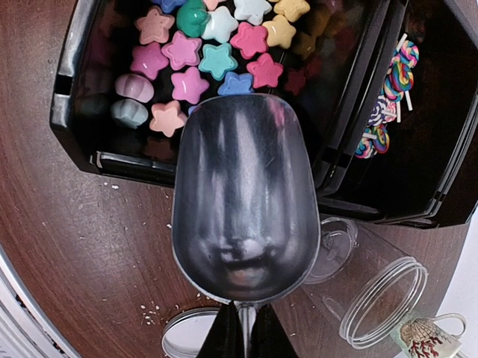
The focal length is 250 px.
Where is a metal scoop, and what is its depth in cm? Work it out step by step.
Position in the image: (246, 235)
Endpoints: (172, 223), (319, 223)
Size in pixels = 319 - 172 = 147 px
Real size: about 5.7 cm
Distance = focal length * real size / size in pixels = 250 * 5.7 / 147 = 9.7 cm
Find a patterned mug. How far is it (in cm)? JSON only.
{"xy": [420, 338], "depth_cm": 31.6}
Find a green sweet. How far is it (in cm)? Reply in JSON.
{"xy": [193, 16], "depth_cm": 11.8}
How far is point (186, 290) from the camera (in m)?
0.204
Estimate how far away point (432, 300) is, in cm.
43.5
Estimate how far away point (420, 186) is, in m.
0.164
